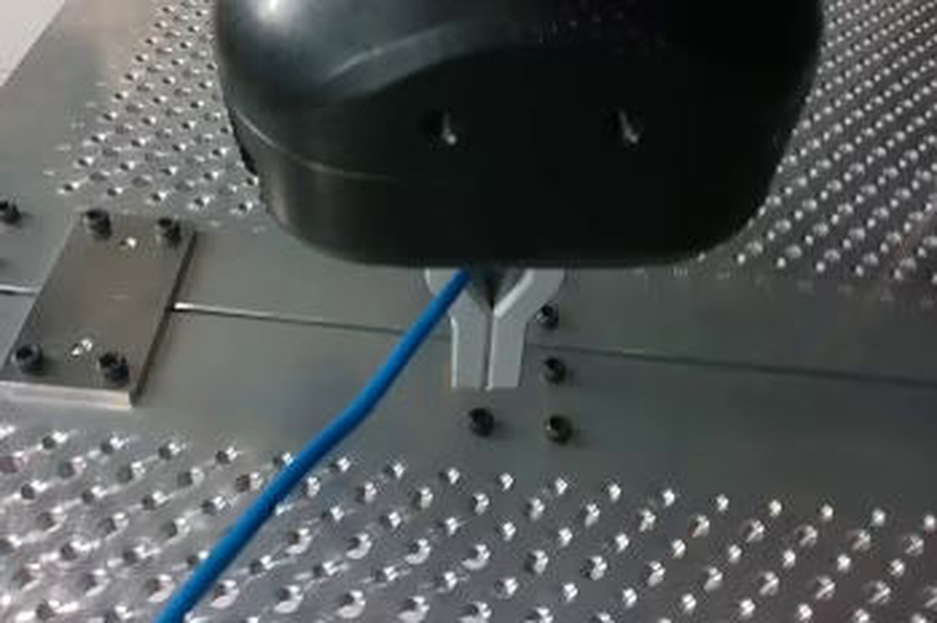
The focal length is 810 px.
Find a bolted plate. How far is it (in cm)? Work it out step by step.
Location: (95, 312)
Opposite edges: (41, 290), (161, 335)
Size in the image = sqrt((161 - 41)**2 + (335 - 290)**2) = 128 px
True size ~ 5.4 cm
Depth = focal length * true size / size in the image = 810 * 5.4 / 128 = 34.2 cm
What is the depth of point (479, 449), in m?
0.306
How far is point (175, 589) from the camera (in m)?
0.256
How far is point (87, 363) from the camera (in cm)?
30.7
